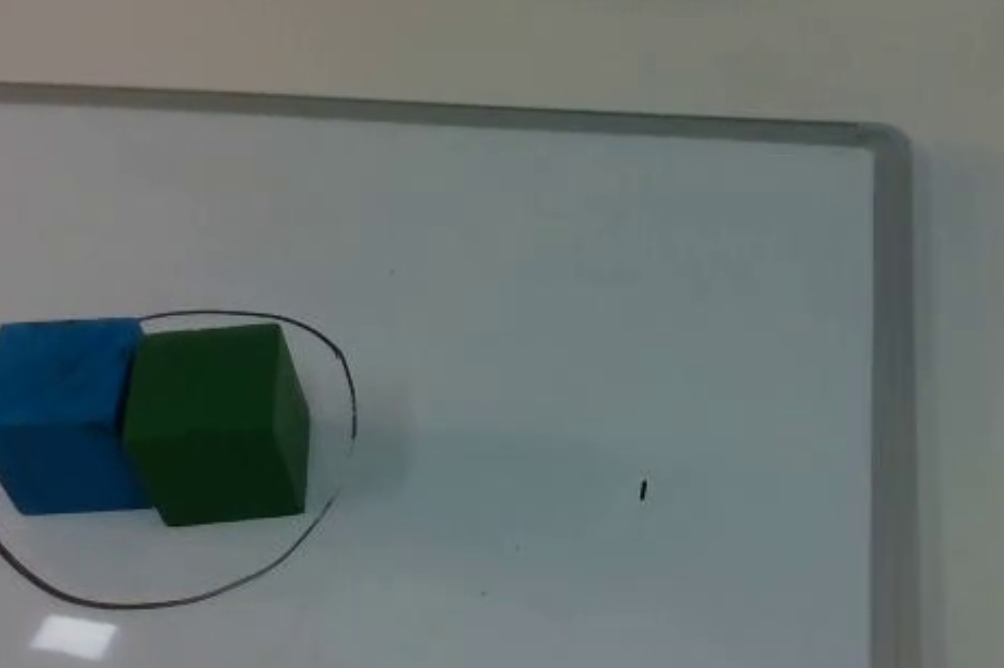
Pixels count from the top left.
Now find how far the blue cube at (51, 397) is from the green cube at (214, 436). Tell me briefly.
Between the green cube at (214, 436) and the blue cube at (51, 397), the distance is 59 mm.
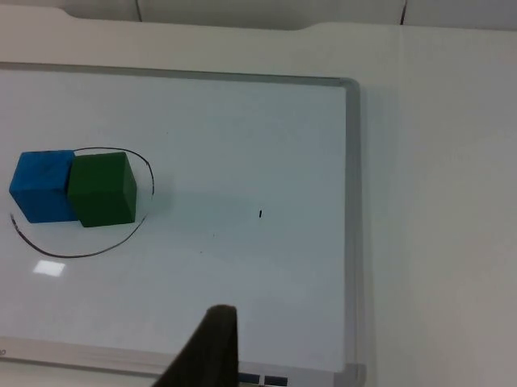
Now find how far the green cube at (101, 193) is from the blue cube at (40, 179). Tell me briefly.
Between the blue cube at (40, 179) and the green cube at (101, 193), the distance is 59 mm.
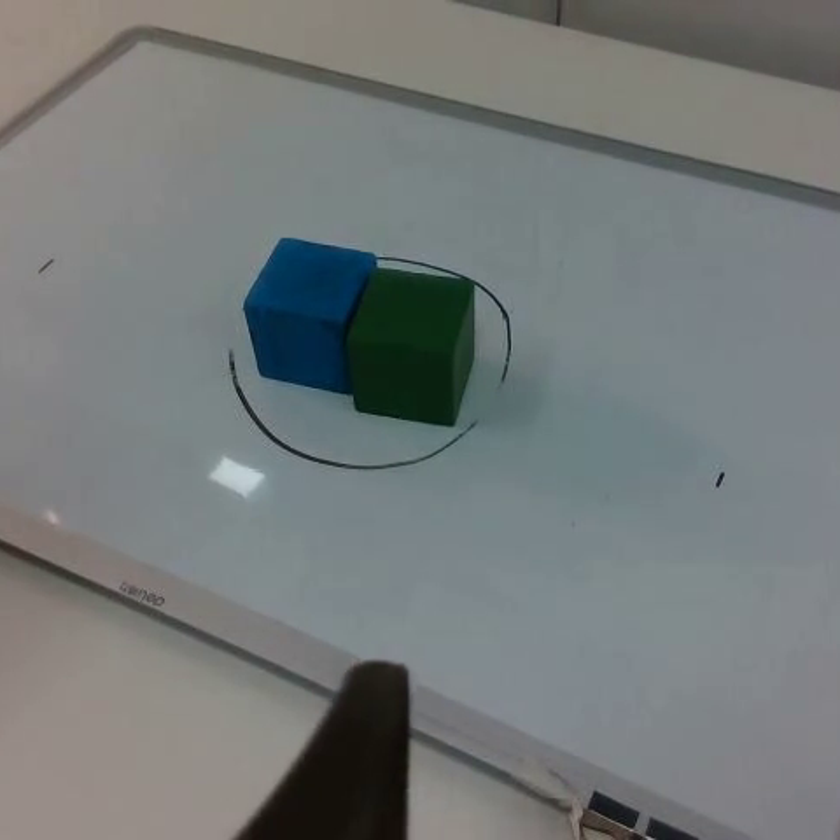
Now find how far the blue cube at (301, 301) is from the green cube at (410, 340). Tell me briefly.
Between the green cube at (410, 340) and the blue cube at (301, 301), the distance is 56 mm.
